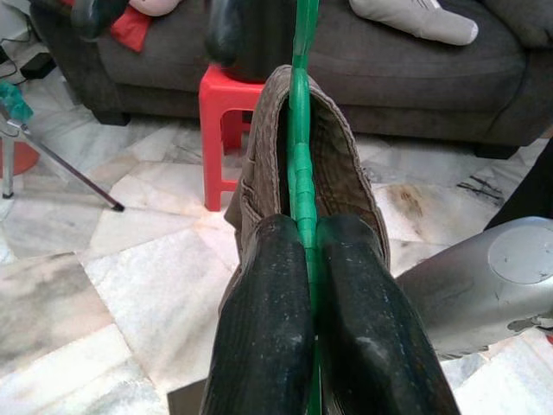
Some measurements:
Prompt: Please tell me whether pixel (168, 316) or the brown garment is farther from the camera. Answer in JSON.
Response: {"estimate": "pixel (168, 316)"}

Prompt: Camera-to-pixel (22, 109) range? In cm, please. Answer in JSON.
Response: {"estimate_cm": 116.3}

Prompt: How far into the scene is pixel (69, 342), counting from the camera? In cm, please. Answer in JSON.
Response: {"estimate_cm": 85.6}

